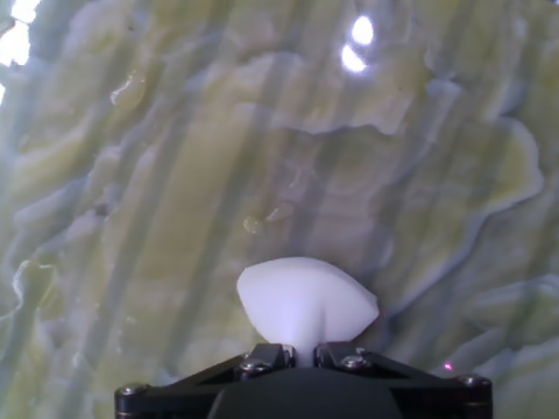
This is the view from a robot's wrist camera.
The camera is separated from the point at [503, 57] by 27 cm.
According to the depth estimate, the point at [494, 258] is 26 cm from the camera.
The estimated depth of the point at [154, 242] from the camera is 28 cm.
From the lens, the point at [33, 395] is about 29 cm away.
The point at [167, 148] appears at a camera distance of 28 cm.
